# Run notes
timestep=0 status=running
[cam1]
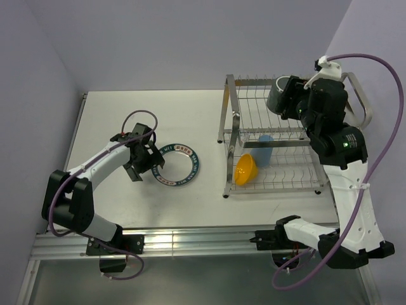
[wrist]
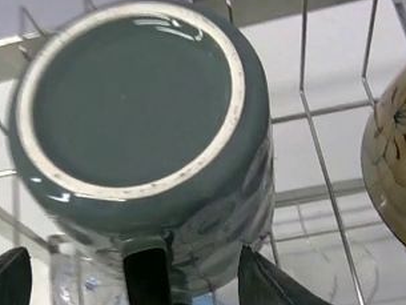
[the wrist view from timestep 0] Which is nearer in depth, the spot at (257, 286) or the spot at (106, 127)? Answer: the spot at (257, 286)
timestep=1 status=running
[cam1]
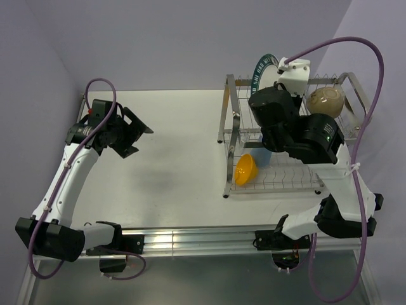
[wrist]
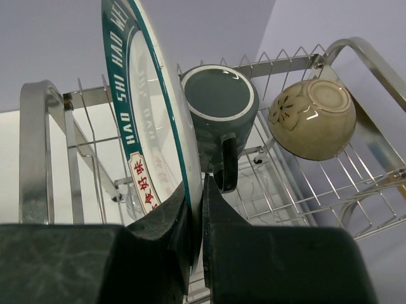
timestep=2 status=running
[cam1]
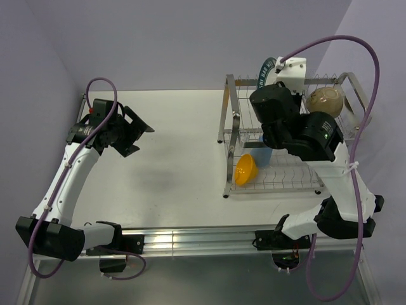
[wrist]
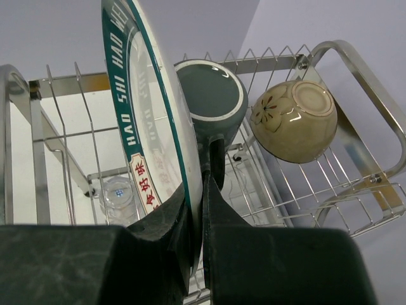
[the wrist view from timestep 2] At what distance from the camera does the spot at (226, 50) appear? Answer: 76.0 cm
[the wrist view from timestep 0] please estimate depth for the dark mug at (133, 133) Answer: 15.4 cm
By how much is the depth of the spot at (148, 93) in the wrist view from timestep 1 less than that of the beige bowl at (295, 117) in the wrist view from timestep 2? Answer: 6.7 cm
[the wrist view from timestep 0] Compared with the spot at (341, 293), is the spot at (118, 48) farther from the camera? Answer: no
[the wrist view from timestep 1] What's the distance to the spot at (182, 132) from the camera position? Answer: 10.4 cm
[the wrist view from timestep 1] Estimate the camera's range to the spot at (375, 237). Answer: 49.4 cm
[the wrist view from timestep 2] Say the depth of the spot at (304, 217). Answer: 60.2 cm
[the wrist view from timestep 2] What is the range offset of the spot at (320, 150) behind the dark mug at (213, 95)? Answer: 8.5 cm
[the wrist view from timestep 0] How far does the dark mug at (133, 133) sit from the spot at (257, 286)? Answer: 5.9 cm
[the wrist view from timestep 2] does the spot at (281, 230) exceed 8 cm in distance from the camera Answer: no
